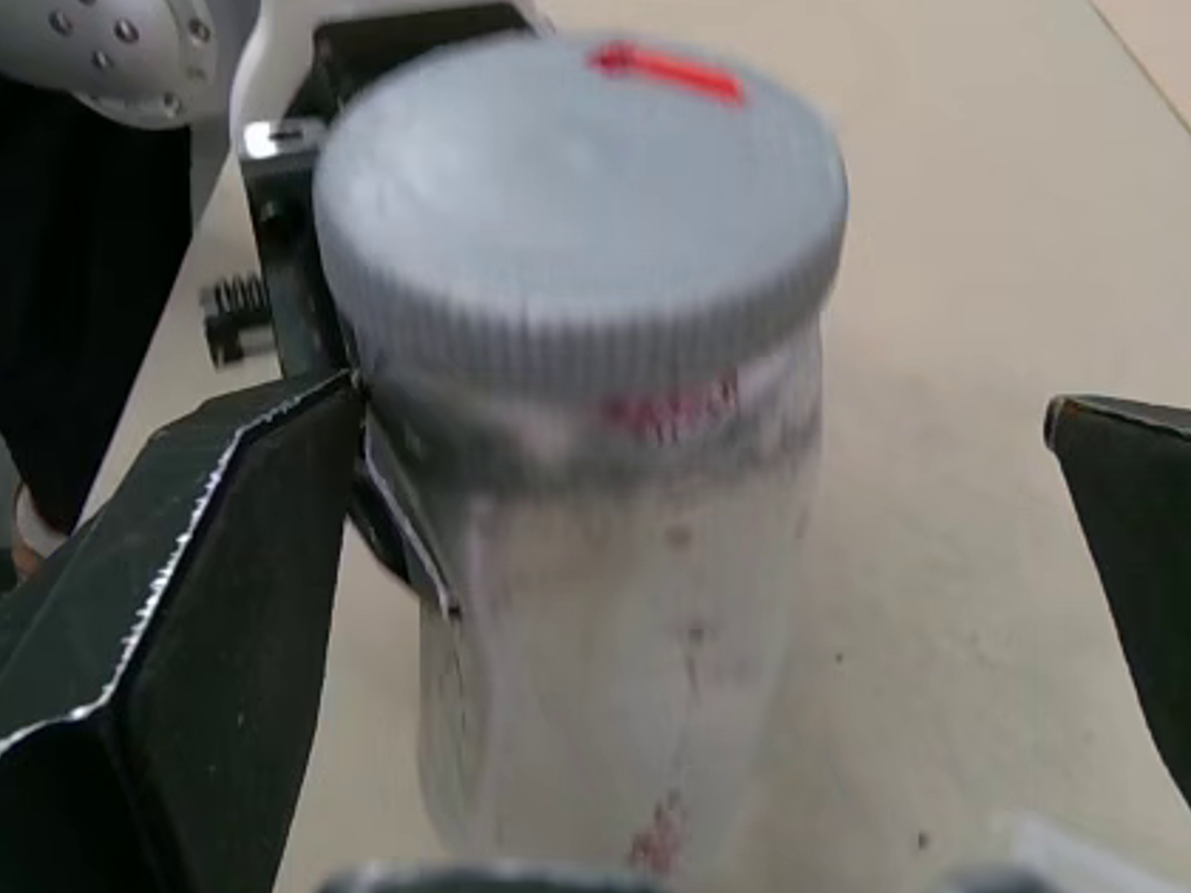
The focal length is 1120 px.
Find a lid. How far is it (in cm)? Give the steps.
Location: (554, 214)
Endpoints: (315, 207), (842, 223)
Size in the image = √((842 − 315)² + (223 − 207)²) = 527 px
Real size ≈ 4.8 cm
Depth = focal length × real size ÷ size in the image = 1120 × 4.8 ÷ 527 = 10.2 cm
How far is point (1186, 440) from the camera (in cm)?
8.2
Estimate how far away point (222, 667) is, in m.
0.067
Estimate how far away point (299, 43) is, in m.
0.175
